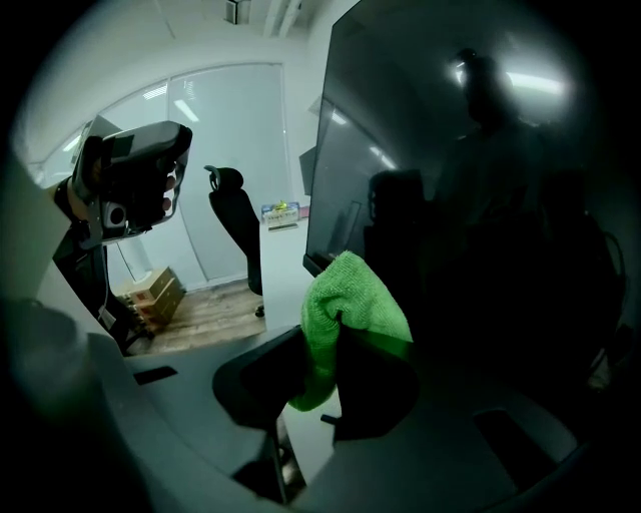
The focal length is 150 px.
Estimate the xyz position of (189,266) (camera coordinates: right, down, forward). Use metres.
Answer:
(-1.480, 0.140, 1.400)

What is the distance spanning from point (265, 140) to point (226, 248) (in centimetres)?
119.4

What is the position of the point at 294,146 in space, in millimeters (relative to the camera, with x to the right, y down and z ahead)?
(-257, -1083, 1335)

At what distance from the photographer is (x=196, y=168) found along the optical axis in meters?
1.08

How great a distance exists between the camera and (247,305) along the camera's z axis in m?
1.30

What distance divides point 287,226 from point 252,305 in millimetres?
937

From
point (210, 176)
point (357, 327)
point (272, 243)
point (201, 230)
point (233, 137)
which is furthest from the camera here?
point (201, 230)

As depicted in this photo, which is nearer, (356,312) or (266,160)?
(356,312)

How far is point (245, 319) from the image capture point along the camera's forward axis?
115.7 centimetres

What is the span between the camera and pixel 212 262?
59.12 inches

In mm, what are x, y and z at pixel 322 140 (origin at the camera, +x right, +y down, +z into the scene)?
(2, -128, 148)

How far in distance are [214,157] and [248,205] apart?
2.501ft

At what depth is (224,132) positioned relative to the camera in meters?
1.05

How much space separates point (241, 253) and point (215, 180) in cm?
102.1

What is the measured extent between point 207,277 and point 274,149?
1599mm

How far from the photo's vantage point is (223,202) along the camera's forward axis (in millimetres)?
660

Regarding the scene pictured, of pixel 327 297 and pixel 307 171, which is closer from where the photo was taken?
pixel 327 297

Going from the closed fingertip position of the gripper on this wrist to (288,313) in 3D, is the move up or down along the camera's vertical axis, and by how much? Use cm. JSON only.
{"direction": "down", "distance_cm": 6.0}

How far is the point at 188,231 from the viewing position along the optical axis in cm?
127.5

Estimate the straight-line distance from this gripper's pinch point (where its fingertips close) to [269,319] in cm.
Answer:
19.3

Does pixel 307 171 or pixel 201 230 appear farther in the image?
pixel 201 230

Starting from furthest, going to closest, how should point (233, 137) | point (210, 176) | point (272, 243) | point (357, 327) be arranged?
point (233, 137) > point (210, 176) > point (272, 243) > point (357, 327)

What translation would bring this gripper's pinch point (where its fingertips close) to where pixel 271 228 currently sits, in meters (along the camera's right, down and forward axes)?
(-0.247, -0.183, 0.659)

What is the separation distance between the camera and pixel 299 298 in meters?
0.31

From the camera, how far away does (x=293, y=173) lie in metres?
1.44

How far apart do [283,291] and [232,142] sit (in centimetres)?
156.6

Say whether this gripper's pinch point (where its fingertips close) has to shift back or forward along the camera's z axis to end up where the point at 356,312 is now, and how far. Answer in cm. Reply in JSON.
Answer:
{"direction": "back", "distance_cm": 2.6}
